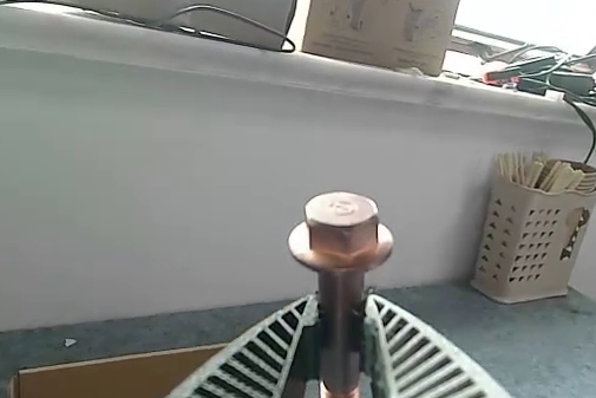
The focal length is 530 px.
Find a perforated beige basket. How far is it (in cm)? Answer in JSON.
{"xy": [529, 230], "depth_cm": 65.9}
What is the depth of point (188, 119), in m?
0.469
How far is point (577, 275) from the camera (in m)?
0.852
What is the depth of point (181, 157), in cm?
47.9
